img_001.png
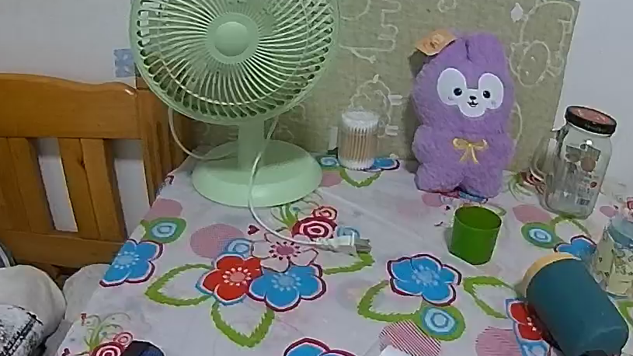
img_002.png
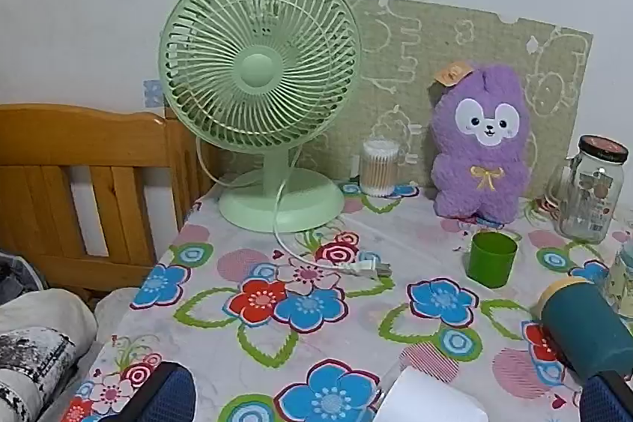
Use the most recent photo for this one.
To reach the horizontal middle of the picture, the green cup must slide left.
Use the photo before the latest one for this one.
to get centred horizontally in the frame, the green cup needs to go left.
